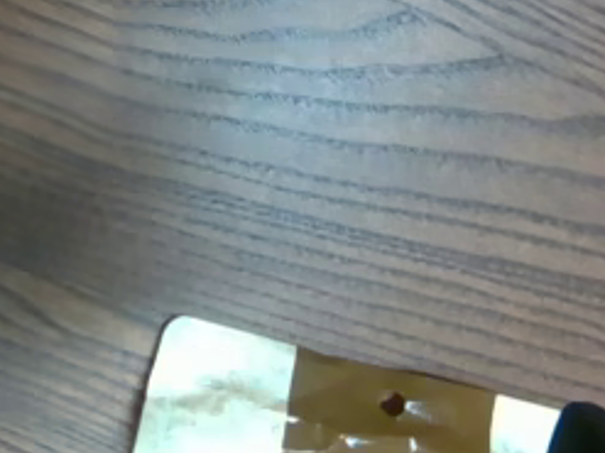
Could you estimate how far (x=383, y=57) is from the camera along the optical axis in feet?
0.840

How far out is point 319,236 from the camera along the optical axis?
0.862 feet

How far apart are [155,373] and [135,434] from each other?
0.072ft

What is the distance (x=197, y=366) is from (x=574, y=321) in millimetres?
126

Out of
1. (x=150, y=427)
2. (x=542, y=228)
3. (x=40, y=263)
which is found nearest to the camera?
(x=40, y=263)

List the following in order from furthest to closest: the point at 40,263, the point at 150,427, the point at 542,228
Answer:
1. the point at 542,228
2. the point at 150,427
3. the point at 40,263

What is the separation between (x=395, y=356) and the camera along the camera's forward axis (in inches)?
10.95

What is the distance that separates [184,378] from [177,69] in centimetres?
9.9

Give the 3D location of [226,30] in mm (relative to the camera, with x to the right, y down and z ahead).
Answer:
(-23, -60, 241)

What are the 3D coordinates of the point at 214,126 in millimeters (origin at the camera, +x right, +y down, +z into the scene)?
(-28, -31, 246)

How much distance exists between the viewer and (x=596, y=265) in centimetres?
29.0

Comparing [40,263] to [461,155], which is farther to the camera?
[461,155]

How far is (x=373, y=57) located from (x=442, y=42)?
0.022m

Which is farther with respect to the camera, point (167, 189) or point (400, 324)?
point (400, 324)

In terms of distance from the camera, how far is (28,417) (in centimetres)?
25.0

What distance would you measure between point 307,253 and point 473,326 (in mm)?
62

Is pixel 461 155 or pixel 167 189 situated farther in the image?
pixel 461 155

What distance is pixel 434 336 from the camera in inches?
11.04

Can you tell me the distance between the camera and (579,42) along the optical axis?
27.2cm

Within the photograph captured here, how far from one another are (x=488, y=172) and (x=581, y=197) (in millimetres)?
33

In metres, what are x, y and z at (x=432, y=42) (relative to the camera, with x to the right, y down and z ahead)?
(0.039, -0.057, 0.259)

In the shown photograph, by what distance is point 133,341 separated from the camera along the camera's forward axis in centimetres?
25.4

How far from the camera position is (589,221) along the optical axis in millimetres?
286
